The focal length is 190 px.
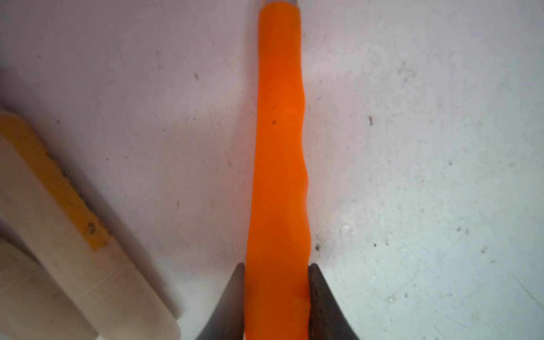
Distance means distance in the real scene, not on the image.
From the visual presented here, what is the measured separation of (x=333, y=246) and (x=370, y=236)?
0.02 m

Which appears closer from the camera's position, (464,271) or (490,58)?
(490,58)

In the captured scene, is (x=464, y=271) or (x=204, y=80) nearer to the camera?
(x=204, y=80)

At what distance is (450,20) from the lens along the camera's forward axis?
3.05 inches

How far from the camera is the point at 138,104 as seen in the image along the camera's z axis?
86 mm

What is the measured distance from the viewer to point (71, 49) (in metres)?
0.08

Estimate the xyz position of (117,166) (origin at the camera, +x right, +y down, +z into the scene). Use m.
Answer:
(-0.076, 0.000, 0.092)

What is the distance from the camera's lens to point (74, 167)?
3.64 inches

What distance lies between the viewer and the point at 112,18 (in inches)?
3.10

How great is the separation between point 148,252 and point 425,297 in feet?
0.52

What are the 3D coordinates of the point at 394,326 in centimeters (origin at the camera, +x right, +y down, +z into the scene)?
(7.2, 8.9, 11.3)

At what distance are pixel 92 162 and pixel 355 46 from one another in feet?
0.43

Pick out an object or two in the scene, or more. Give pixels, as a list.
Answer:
- orange sickle [280,141]

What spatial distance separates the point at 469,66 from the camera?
0.08m

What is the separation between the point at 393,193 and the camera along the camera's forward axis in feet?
0.31

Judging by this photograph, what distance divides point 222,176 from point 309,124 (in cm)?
4.8

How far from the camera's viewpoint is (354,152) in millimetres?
90
